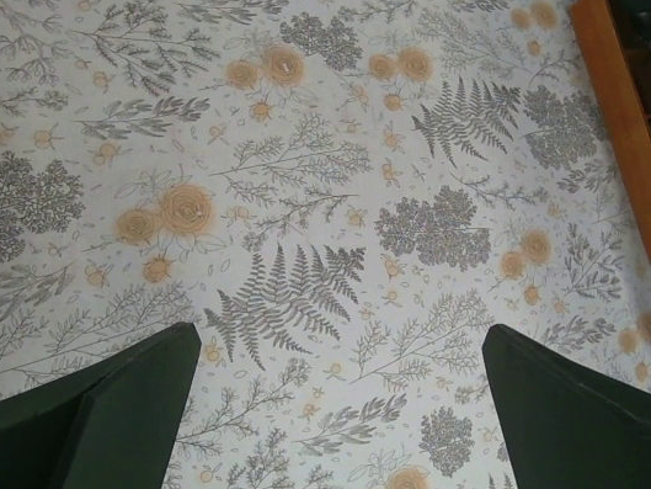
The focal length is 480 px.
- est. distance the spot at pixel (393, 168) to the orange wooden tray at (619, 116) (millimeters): 310
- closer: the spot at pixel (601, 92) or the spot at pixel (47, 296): spot at pixel (47, 296)
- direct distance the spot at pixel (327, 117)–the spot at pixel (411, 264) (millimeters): 164
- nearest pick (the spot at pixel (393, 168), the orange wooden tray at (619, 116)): spot at pixel (393, 168)
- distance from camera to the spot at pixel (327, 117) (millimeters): 473
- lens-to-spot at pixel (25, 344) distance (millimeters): 356
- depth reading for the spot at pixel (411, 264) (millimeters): 465
